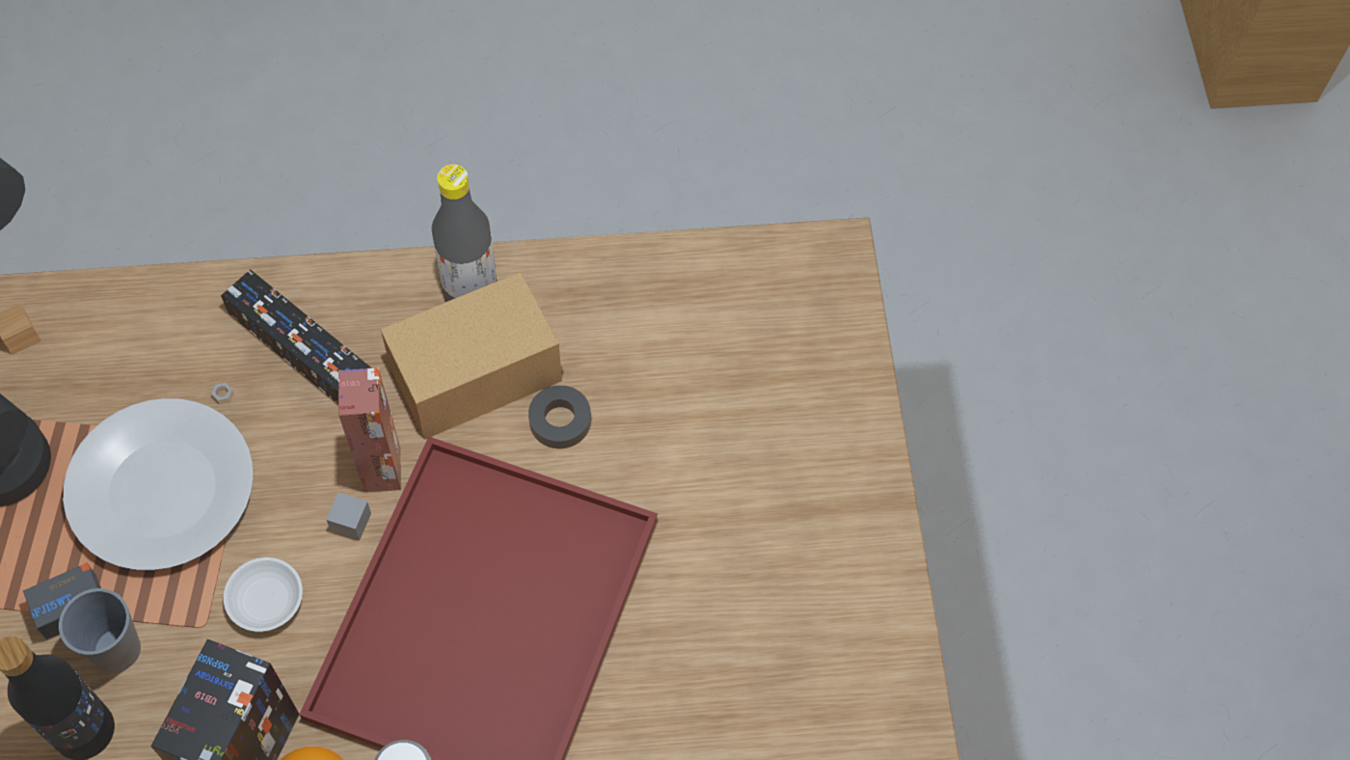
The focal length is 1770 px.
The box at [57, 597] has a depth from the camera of 1.7 m.
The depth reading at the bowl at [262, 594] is 1.8 m.
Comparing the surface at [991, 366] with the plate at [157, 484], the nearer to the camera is the plate at [157, 484].
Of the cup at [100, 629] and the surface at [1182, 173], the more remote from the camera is the surface at [1182, 173].
